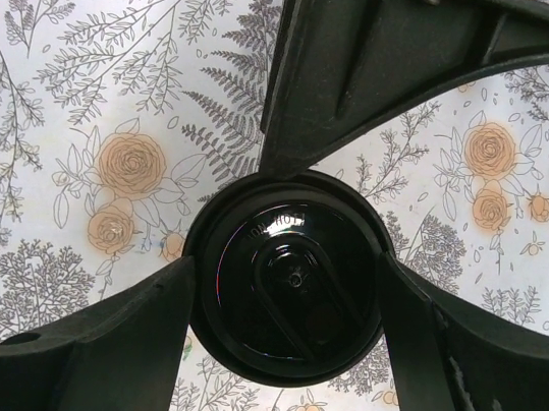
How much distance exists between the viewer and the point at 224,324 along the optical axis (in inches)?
5.75

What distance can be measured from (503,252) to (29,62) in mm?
327

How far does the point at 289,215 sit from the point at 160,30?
0.550 ft

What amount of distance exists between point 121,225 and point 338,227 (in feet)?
0.490

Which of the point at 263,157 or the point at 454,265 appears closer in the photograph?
the point at 263,157

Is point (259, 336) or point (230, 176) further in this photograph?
point (230, 176)

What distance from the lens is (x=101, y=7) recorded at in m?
0.246

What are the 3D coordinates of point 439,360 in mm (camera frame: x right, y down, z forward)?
(36, 34, 86)

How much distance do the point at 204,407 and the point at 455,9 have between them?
245 millimetres

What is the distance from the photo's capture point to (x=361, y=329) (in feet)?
0.486

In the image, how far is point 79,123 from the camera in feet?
0.795

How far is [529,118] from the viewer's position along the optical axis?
276 millimetres

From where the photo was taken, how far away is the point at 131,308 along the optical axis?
96 millimetres

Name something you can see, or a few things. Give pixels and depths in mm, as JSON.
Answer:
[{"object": "black lid", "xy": [288, 271], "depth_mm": 146}]

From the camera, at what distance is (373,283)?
15.0 cm

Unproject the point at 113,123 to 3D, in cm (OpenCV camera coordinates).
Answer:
(-9.7, -4.9, 24.5)

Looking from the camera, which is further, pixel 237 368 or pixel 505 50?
pixel 237 368

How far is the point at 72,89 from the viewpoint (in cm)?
24.3
